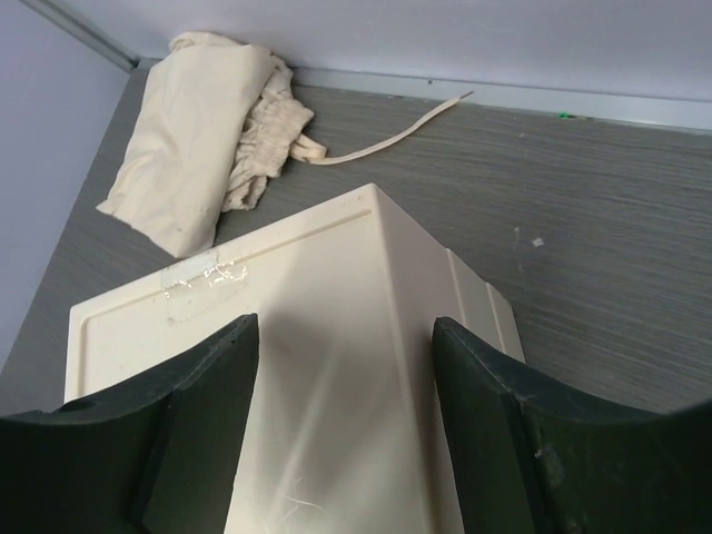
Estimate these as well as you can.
The loose drawstring at (396, 139), left or right of the fingertips, and how much? Report lengths in inches. Round it.
2 in to the right

How deep is the loose drawstring at (396, 139) relative to the fingertips, in the gripper's pointing direction? Report lengths in inches. Round it.
Approx. 12 in

Tell me the distance from the viewpoint to the chest at (334, 289). Report lengths in inches. Round it.
Approx. 6 in

